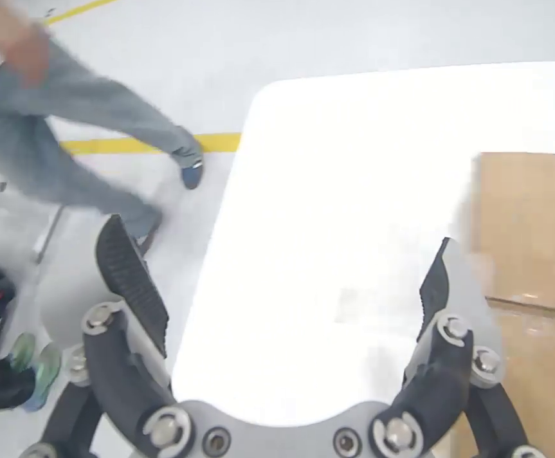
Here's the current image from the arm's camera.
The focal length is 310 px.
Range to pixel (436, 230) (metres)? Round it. Depth: 0.39 m.
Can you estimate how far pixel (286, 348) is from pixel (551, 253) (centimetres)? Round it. Approximately 31 cm.
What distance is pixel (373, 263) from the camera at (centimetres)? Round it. That's 40 cm.
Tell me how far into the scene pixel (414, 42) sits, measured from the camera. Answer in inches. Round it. 48 in from the camera.
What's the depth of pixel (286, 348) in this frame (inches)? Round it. Pixel (286, 348) sits about 16 in away.
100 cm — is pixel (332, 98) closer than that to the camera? Yes.
